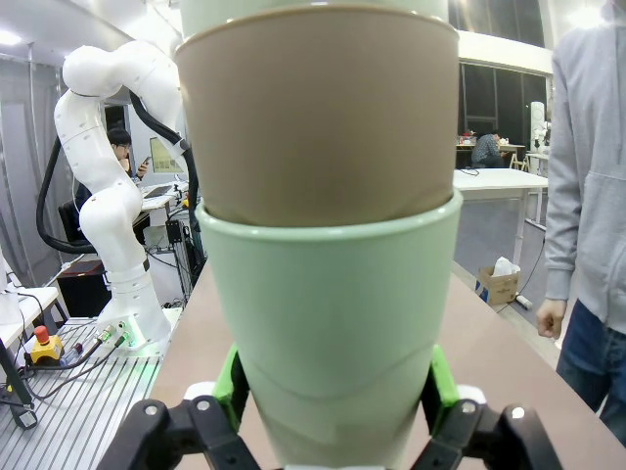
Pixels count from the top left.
The spot at pixel <280, 170> has a depth from the camera of 6 cm.
Looking through the camera, the spot at pixel <295, 274> is about 7 cm away.
As for the spot at pixel <137, 292> and the spot at pixel <170, 173>, the farther away is the spot at pixel <170, 173>.
The spot at pixel <230, 415> appears at a camera distance of 10 cm.
The distance between the lens and the spot at pixel <31, 211> is 325 cm.
The estimated depth of the spot at pixel <304, 233> from the camera is 7 cm.
